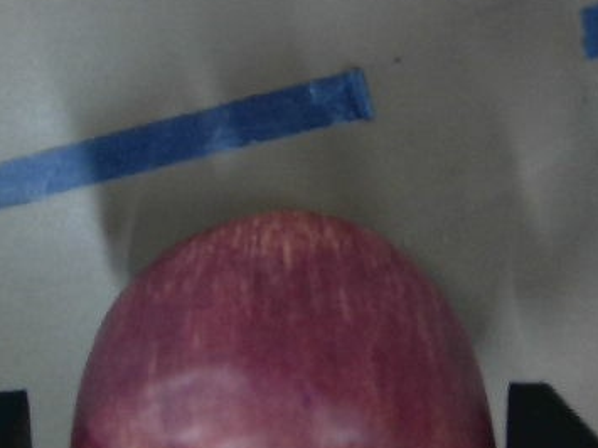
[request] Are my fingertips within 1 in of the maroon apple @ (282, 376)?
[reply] nope
